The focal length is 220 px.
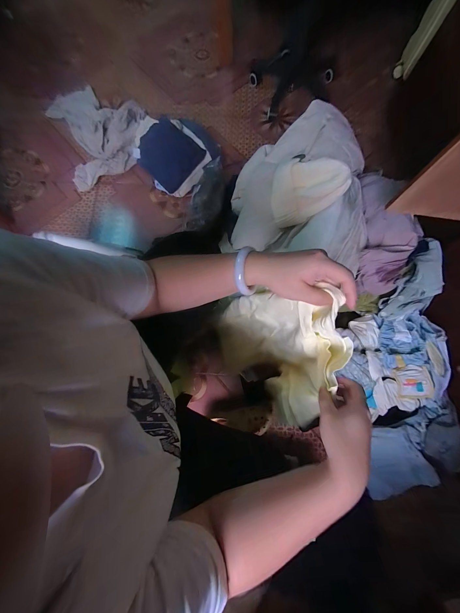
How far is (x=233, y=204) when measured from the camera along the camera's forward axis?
31.08 inches

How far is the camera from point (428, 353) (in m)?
0.663

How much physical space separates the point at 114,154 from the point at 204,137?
433mm

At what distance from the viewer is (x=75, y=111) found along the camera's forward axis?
108.4 centimetres

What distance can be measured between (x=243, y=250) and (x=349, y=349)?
0.222 meters

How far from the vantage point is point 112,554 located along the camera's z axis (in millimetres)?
174

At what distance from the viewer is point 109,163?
3.393 ft

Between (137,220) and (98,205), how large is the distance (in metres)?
0.196

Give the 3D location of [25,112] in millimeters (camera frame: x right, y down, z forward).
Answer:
(-1022, -970, 1108)

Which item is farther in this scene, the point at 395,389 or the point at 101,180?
the point at 101,180

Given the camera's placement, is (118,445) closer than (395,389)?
Yes

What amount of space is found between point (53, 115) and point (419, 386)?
76.44 inches

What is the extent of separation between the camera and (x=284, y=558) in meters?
0.253

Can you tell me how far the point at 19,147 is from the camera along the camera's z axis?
3.588 ft

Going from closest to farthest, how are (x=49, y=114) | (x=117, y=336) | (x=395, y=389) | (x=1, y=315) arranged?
(x=1, y=315), (x=117, y=336), (x=395, y=389), (x=49, y=114)

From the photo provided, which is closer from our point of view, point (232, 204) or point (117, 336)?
point (117, 336)

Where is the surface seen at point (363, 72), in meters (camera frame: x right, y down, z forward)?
(0.674, -1.176, 1.115)

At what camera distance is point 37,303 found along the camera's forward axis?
7.01 inches

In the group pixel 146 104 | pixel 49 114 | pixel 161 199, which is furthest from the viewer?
pixel 146 104

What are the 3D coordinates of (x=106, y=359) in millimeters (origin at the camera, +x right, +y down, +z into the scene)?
(-138, 59, 247)

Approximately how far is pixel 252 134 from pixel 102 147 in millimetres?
720

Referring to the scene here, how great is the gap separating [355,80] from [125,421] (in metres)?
1.735

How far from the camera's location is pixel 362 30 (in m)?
1.033
